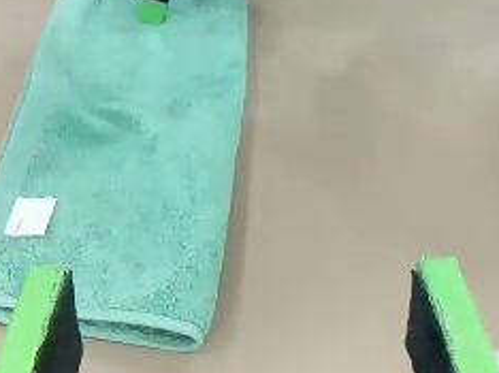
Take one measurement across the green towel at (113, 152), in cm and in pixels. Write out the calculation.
Physical span ~ 16.9 cm
Edges: (10, 136), (233, 171)
Apparent span = sqrt((233 - 10)**2 + (171 - 136)**2) = 226 px
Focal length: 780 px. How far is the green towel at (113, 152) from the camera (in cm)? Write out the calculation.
Distance = focal length * physical span / apparent span = 780 * 16.9 / 226 = 58.3 cm
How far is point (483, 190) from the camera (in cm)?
56.1
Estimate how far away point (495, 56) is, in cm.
66.4
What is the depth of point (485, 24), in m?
0.694
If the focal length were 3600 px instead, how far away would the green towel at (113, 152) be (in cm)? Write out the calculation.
Distance = focal length * physical span / apparent span = 3600 * 16.9 / 226 = 269.2 cm
